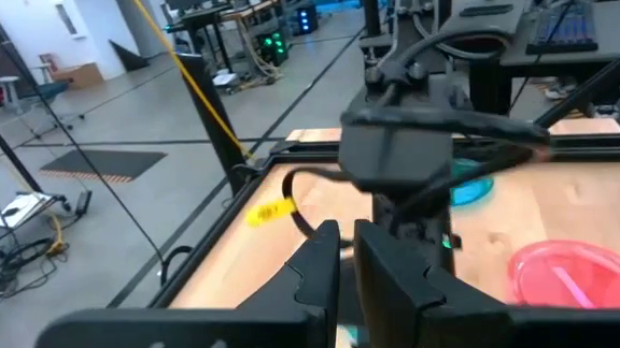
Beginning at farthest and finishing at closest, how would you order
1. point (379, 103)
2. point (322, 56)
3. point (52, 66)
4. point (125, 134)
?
point (52, 66), point (322, 56), point (125, 134), point (379, 103)

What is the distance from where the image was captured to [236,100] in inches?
166.72

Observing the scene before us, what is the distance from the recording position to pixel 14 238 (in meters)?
2.392

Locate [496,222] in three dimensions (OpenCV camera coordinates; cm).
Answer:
(29.5, 7.8, 54.6)

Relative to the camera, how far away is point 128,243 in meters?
2.207

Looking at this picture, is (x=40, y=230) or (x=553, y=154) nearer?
(x=553, y=154)

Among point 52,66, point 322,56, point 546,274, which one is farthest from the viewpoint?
point 52,66

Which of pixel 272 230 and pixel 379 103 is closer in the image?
pixel 379 103

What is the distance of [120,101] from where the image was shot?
203.21 inches

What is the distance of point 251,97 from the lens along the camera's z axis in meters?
4.239

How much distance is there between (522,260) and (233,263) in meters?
0.439

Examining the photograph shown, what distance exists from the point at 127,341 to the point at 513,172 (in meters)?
0.730

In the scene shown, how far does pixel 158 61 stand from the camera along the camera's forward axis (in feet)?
21.690

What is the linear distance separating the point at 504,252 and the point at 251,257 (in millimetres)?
394

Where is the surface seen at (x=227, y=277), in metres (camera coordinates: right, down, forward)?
(-0.134, 0.169, 0.564)

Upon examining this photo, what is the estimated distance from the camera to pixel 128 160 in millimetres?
3333

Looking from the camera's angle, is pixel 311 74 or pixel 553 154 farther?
pixel 311 74

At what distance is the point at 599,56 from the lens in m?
0.852

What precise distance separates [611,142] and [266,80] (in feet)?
14.056

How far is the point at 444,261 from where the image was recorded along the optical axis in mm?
224

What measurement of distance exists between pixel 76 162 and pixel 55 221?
117.9 cm

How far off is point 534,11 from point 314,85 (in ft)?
10.003

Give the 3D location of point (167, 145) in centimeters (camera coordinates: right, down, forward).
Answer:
(-141.0, -28.1, 344.8)
